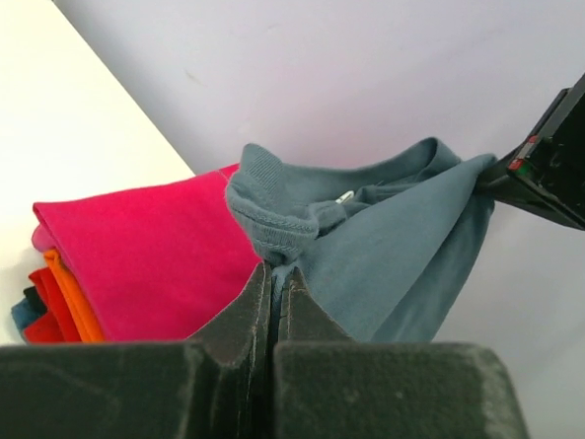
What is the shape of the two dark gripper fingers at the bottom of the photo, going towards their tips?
Tapered, narrowing towards the tips
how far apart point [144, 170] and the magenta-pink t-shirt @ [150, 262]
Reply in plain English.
Point [144, 170] and the magenta-pink t-shirt @ [150, 262] are 21.9 cm apart.
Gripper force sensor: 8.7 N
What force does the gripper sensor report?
8.7 N
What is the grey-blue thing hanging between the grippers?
It is a piece of soft cloth, possibly a garment.
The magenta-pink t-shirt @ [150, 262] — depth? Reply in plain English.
From the viewpoint of this photo, the magenta-pink t-shirt @ [150, 262] is 28.1 cm away.
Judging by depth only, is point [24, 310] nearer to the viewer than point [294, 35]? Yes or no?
Yes.
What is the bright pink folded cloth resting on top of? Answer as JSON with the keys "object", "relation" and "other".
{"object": "bright pink folded cloth", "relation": "on", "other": "stack of orange and red cloths"}
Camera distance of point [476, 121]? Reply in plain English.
By my estimate, point [476, 121] is 37.4 cm from the camera.
